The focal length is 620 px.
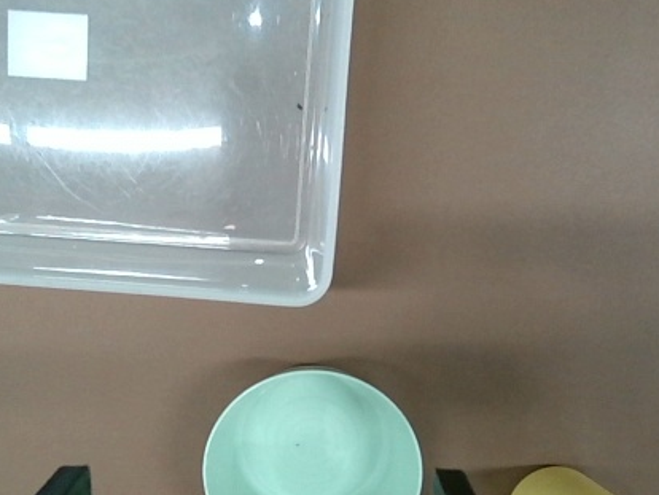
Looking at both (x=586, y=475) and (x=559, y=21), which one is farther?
(x=586, y=475)

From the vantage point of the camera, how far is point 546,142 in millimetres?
357

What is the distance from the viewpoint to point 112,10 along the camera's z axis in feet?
1.12

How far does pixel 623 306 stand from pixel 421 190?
13.9cm

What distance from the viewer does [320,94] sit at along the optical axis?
348mm

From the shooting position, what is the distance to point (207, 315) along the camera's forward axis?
361 millimetres

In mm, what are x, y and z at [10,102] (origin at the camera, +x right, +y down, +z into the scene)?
(-181, -82, 343)

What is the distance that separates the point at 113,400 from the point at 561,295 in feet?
0.90

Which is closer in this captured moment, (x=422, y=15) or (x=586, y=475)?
(x=422, y=15)

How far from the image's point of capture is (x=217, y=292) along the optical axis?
260 mm

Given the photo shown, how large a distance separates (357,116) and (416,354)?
0.14m

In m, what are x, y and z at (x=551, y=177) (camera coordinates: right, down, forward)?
(0.126, -0.039, 0.359)

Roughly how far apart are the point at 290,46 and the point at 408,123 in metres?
0.08

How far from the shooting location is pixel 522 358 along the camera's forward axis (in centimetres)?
37.0

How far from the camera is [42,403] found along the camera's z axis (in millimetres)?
362

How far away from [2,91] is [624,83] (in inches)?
13.77

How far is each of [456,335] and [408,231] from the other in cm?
6.8

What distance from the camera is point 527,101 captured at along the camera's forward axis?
354 mm

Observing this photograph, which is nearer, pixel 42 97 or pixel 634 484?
pixel 42 97

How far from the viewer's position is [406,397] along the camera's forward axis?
0.37 m

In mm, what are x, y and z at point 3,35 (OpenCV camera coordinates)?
(-182, -118, 339)
